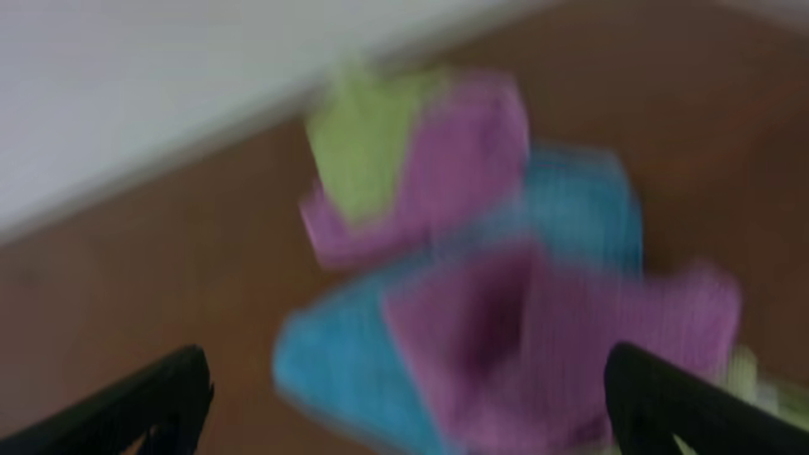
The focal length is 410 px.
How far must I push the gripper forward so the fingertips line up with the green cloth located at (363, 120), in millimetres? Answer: About 331 millimeters, forward only.
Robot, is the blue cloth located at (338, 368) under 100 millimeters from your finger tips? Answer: No
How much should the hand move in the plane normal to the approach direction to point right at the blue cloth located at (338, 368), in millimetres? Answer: The gripper should go 48 millimeters to the left and 152 millimeters down.
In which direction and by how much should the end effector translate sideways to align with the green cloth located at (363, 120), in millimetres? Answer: Something like 38 millimeters to the left.
